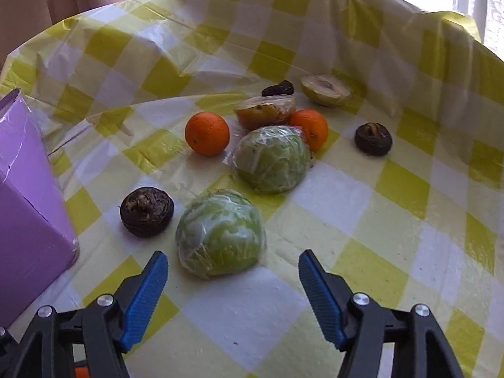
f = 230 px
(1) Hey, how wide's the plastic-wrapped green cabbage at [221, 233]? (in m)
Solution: 0.055
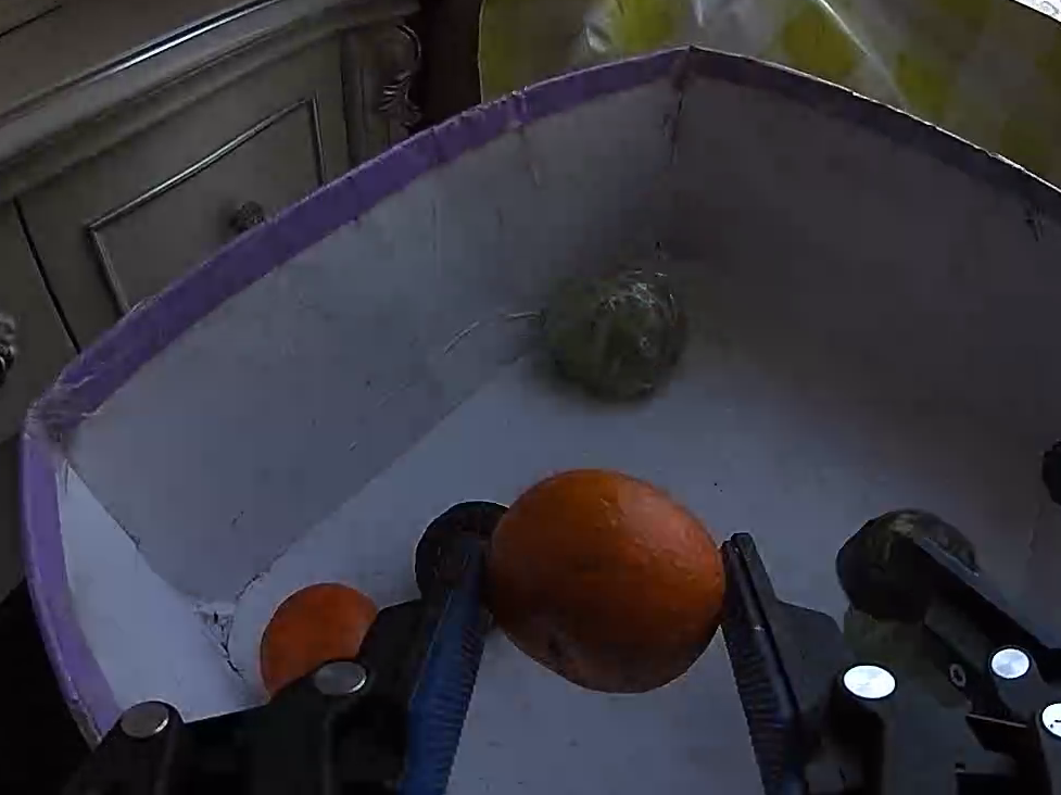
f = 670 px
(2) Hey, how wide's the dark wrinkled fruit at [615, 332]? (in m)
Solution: 0.059
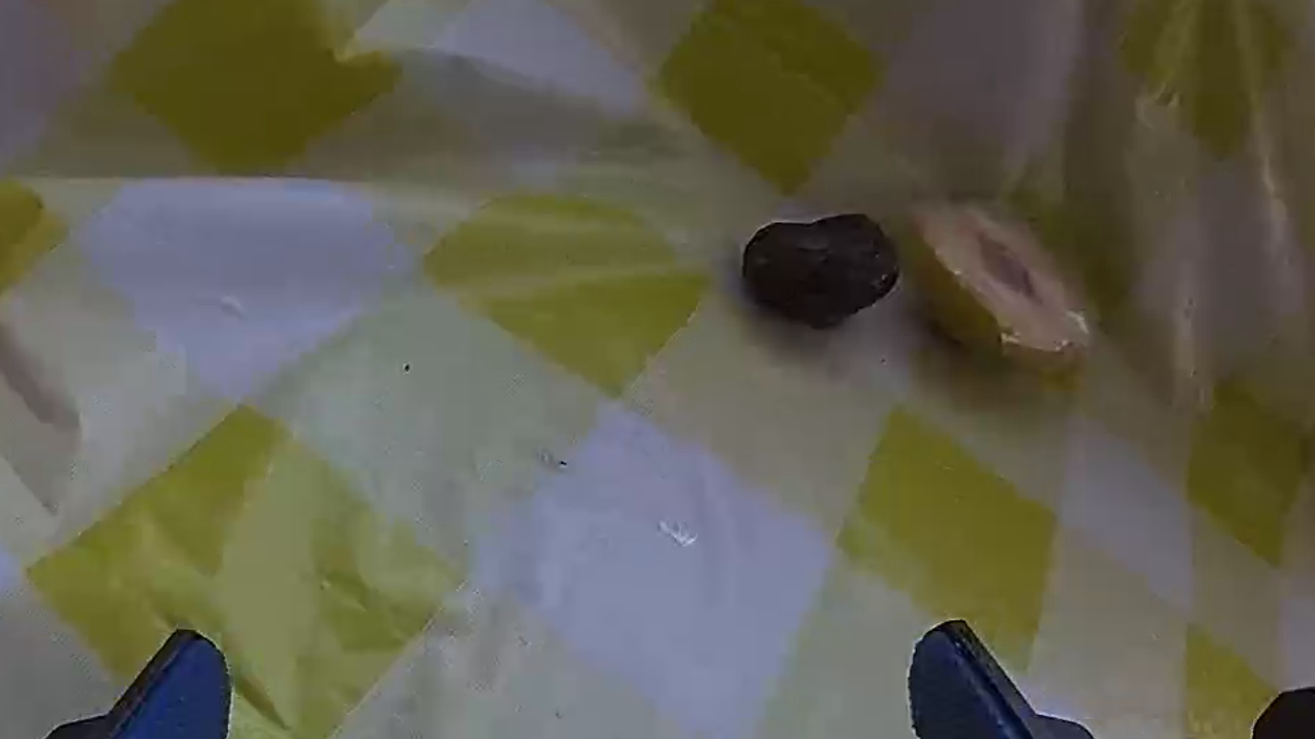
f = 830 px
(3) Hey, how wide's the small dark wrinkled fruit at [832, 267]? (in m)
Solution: 0.028
